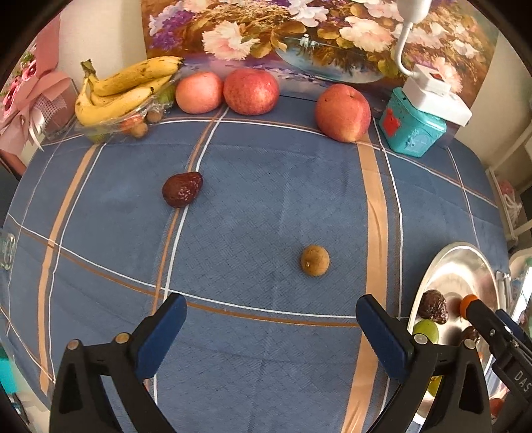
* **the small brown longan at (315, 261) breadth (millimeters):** 26
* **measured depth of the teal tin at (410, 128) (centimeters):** 20.0
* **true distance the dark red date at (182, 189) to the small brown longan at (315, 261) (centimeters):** 14.2
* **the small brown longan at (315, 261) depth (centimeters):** 16.8
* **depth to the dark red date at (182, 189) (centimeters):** 18.5
